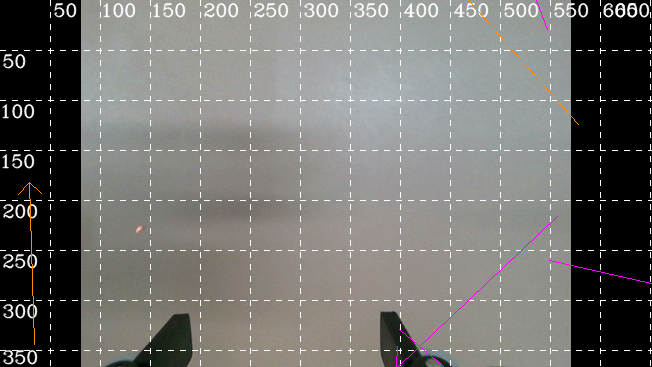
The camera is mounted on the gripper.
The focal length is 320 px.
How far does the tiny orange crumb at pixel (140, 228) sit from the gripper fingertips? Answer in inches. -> Around 16.3 inches, I'd say.
